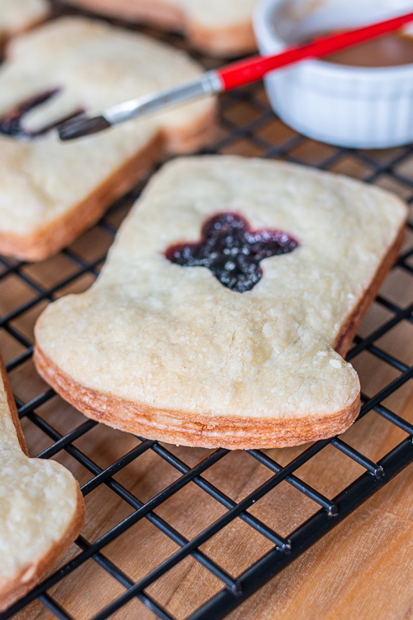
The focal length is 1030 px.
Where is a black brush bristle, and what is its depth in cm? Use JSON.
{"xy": [82, 126], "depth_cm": 30.8}
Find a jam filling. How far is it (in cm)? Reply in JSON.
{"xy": [231, 250], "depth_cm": 29.8}
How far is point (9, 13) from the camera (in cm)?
40.1
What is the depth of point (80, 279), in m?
0.331
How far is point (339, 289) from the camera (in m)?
0.284
